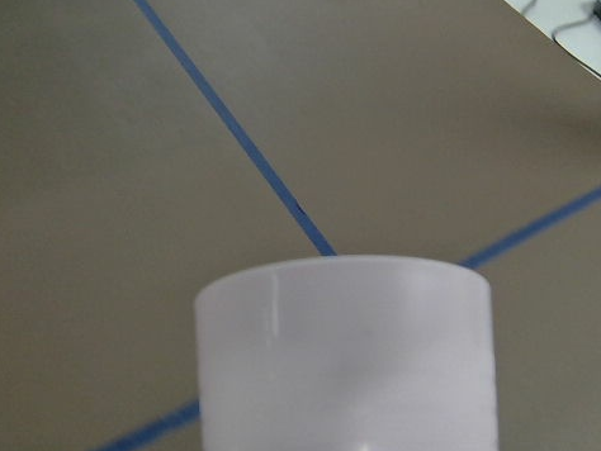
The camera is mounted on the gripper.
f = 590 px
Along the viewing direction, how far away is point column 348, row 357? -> 0.127 m
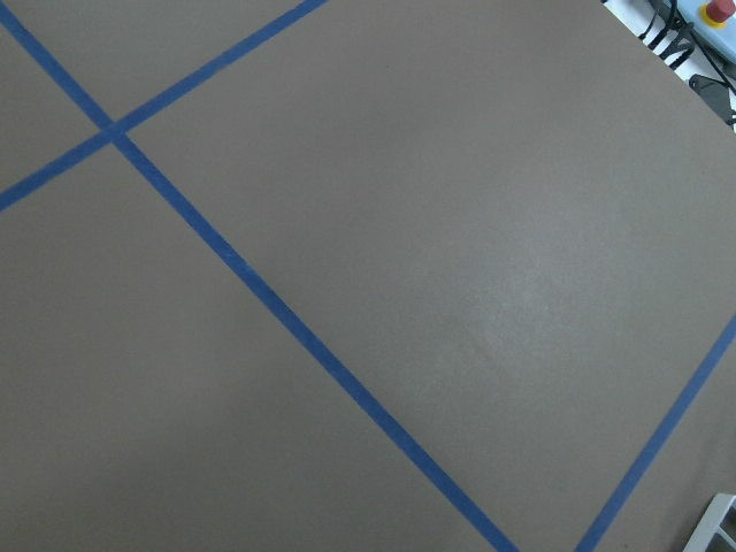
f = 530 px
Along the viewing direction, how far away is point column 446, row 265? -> 0.363 m
